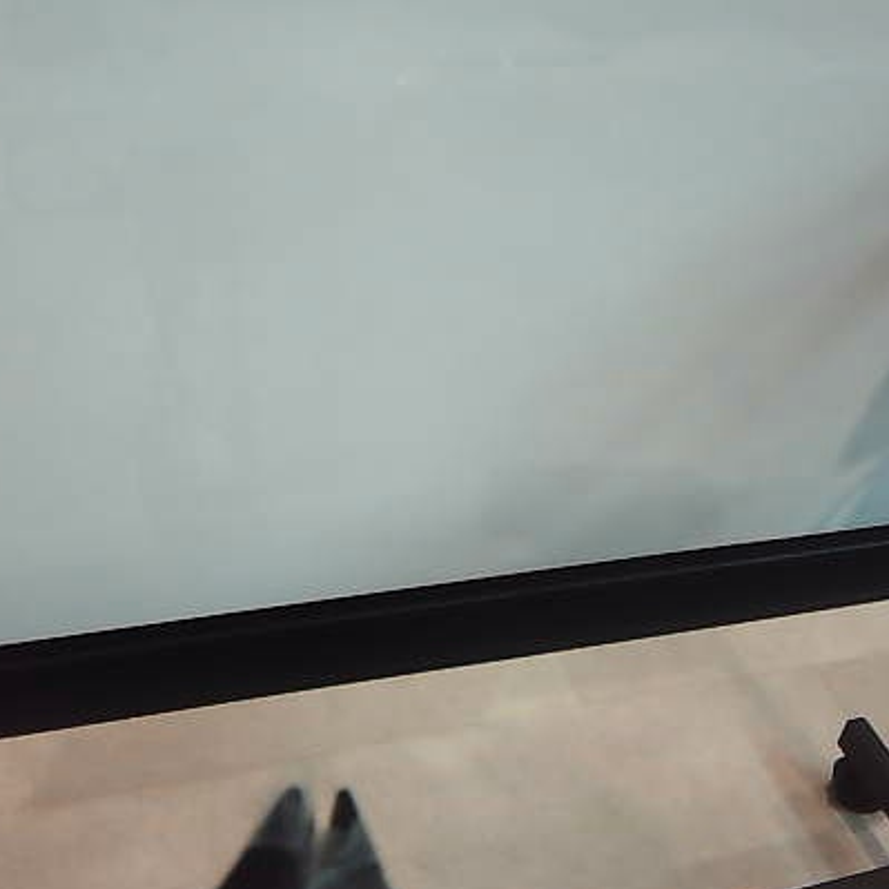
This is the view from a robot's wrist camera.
the whiteboard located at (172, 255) depth: 28.5 centimeters
hand lateral shift for the whiteboard: left 6.0 centimeters
